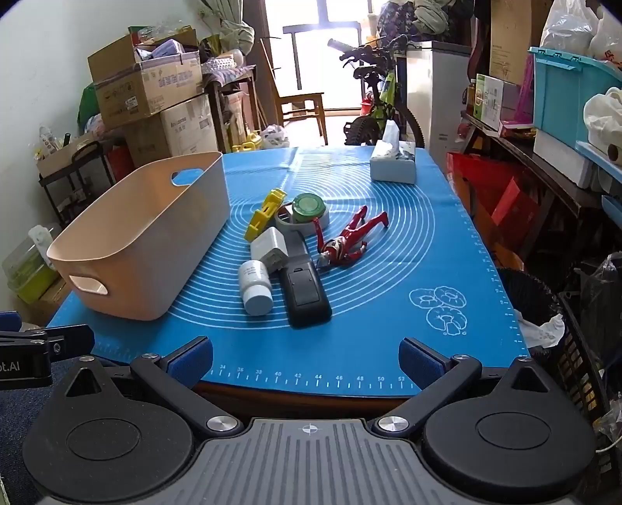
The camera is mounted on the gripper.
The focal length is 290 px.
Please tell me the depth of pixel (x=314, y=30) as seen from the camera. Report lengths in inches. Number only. 92.5
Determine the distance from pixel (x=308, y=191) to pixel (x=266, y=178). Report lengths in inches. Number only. 5.1
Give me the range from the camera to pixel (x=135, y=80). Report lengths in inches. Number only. 29.5
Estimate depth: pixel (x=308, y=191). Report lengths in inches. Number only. 21.6
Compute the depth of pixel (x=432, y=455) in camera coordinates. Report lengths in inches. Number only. 1.8
